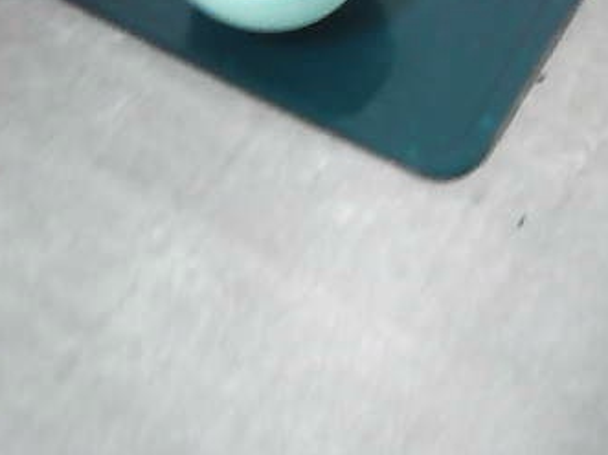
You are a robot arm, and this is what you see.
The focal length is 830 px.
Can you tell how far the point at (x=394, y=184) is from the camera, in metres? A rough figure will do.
0.42 metres
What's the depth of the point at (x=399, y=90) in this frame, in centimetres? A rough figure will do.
43 centimetres
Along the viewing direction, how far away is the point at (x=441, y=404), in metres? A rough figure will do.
0.36 metres
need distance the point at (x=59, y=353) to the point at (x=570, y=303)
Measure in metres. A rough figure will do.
0.24 metres
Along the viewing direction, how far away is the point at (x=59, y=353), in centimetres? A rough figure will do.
39 centimetres
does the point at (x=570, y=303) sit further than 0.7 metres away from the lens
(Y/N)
N
